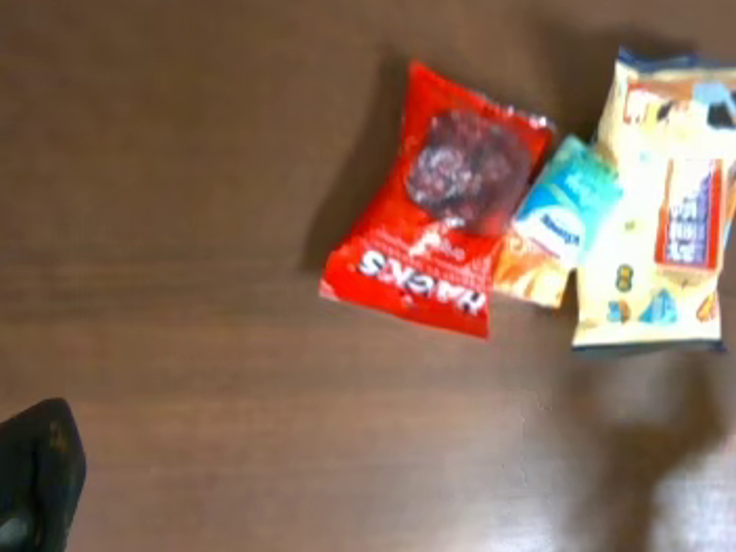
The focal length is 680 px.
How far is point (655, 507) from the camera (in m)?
0.518
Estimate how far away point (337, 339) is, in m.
0.456
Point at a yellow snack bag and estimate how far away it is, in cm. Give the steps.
Pixel: (672, 139)
Edge pixels: (643, 343), (684, 57)
Span in pixels = sqrt((684 - 643)^2 + (343 - 57)^2) = 289 px
Physical span ≈ 20.4 cm
Distance = focal length * physical span / span in pixels = 680 * 20.4 / 289 = 48.0 cm
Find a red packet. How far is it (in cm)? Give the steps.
Pixel: (410, 264)
Edge pixels: (401, 315), (475, 93)
Span in pixels = sqrt((475 - 401)^2 + (315 - 93)^2) = 234 px
Physical span ≈ 15.7 cm
Distance = focal length * physical span / span in pixels = 680 * 15.7 / 234 = 45.6 cm
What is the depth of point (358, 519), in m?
0.455
